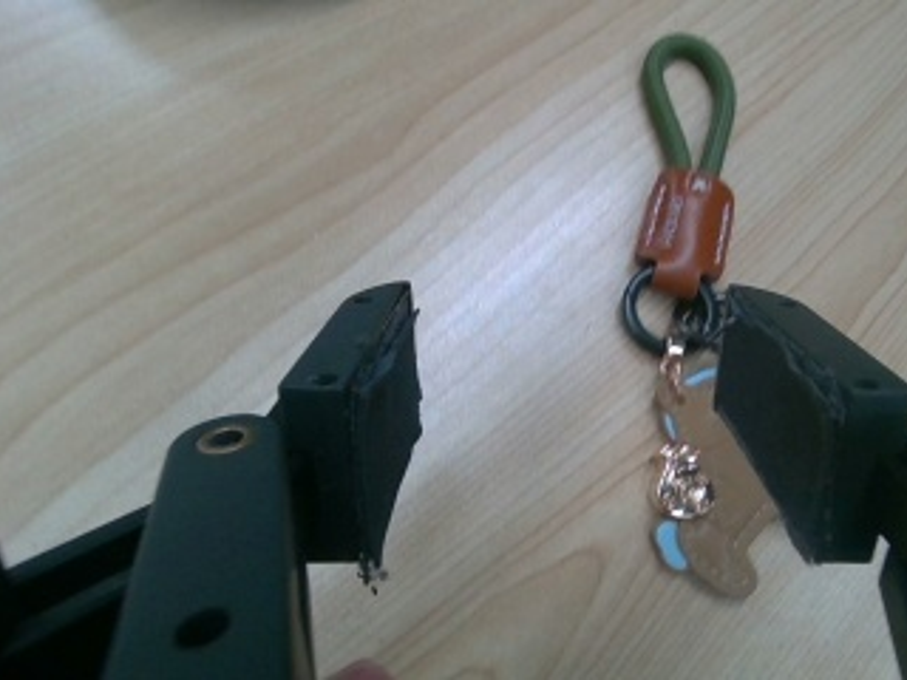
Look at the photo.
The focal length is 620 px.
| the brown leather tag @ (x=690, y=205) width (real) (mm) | 26 |
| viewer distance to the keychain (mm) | 158 |
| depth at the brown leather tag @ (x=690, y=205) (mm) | 181 |
